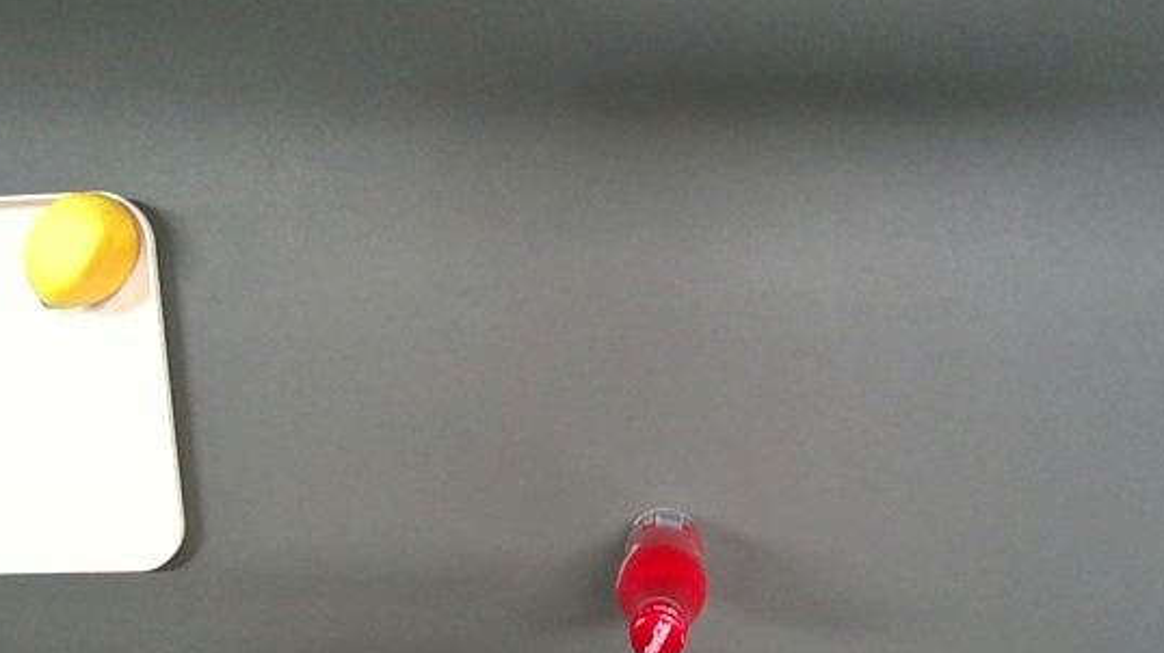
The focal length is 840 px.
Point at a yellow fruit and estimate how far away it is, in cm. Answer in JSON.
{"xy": [83, 245], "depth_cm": 54.1}
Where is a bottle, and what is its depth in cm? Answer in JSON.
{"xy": [663, 584], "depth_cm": 45.6}
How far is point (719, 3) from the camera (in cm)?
55.3
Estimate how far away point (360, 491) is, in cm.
59.9
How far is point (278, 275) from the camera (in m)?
0.58
